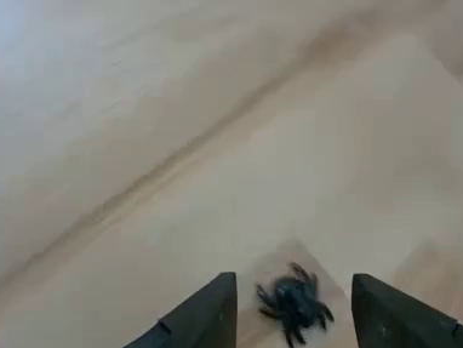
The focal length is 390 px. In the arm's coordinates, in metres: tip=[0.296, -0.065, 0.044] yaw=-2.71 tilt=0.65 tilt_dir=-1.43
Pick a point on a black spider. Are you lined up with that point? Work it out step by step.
Black spider: pixel (293, 307)
Going straight down, the gripper lands at: (258, 303)
Error right in the picture ~ 0.015 m
Error up in the picture ~ -0.001 m
Picture right, in the arm's axes = (cos(yaw), sin(yaw)) = (cos(-2.71), sin(-2.71)) = (-0.908, -0.418)
Picture up, in the arm's axes = (-sin(yaw), cos(yaw)) = (0.418, -0.908)
Move = error right * picture right + error up * picture up = 0.015 * (-0.908, -0.418) + (-0.001) * (0.418, -0.908) = (-0.014, -0.005) m
Target = tip + move = (0.296, -0.065) + (-0.014, -0.005) = (0.282, -0.070) m
Length of the move = sqrt((-0.014)**2 + (-0.005)**2) = 0.015 m
Lined up (within 0.02 m)? 0.015 < 0.02, so yes
